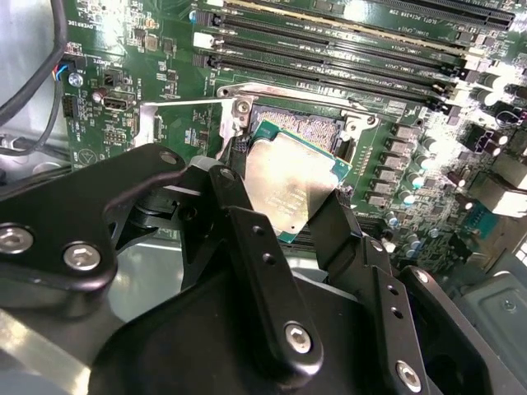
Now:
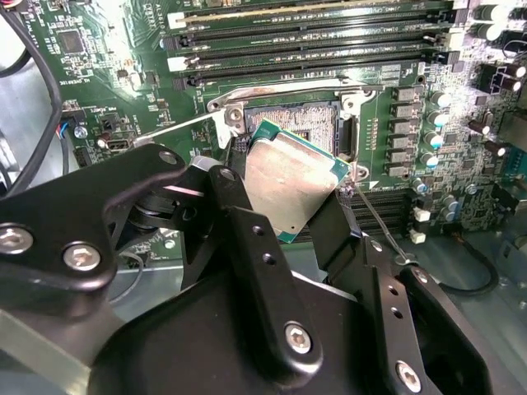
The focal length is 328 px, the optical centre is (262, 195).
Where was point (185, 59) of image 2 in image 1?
[211, 38]
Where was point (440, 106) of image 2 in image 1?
[429, 151]
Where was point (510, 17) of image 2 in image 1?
[505, 90]
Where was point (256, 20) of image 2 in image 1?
[289, 22]
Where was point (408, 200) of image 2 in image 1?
[379, 230]
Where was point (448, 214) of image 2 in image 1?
[409, 251]
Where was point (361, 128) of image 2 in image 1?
[356, 152]
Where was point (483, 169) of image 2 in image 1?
[448, 218]
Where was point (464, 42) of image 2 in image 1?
[466, 100]
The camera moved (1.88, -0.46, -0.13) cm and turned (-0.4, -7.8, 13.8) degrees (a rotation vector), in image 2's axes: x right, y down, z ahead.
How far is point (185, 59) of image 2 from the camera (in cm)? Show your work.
Same point in image 1: (211, 38)
Lens distortion: small
Without the rotation = (211, 38) rotated by (0.4, 7.8, -13.8) degrees = (220, 49)
Disparity in x = 220 − 185 = 35 px
Pixels from centre = 220 − 262 = -42 px
Depth = (focal length × move right − pixels from centre × move ahead) / disparity = (328 × 1.88 − (-42) × (-0.13)) / 35 = (616.64 − 5.46) / 35 = 611.18 / 35 = 17.5 cm
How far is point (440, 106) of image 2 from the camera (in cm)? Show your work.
Same point in image 1: (429, 151)
Lens distortion: small
Without the rotation = (429, 151) rotated by (0.4, 7.8, -13.8) degrees = (472, 98)
Disparity in x = 472 − 440 = 32 px
Pixels from centre = 472 − 262 = 210 px
Depth = (focal length × move right − pixels from centre × move ahead) / disparity = (328 × 1.88 − 210 × (-0.13)) / 32 = (616.64 − (-27.3)) / 32 = 643.94 / 32 = 20.1 cm
